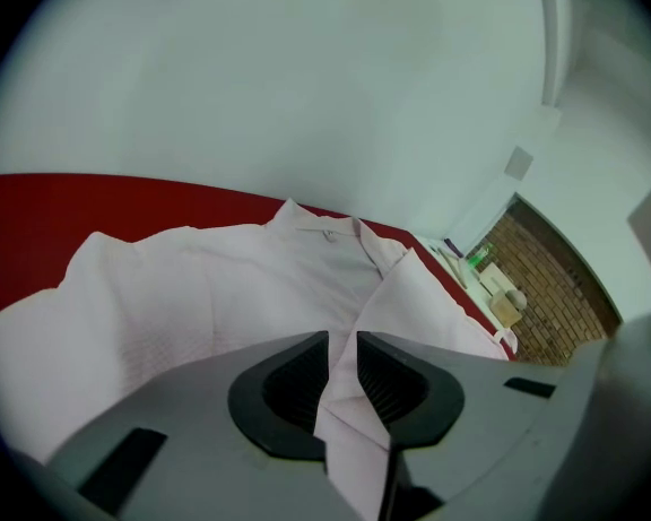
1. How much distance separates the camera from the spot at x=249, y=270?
Close to 15.7 cm.
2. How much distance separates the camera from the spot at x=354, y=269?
Close to 25.8 cm.
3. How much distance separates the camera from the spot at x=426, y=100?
Close to 24.8 cm.
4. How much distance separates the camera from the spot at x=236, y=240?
Close to 17.5 cm.
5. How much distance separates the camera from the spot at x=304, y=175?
Close to 30.3 cm.
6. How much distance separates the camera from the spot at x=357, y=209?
Close to 43.6 cm.
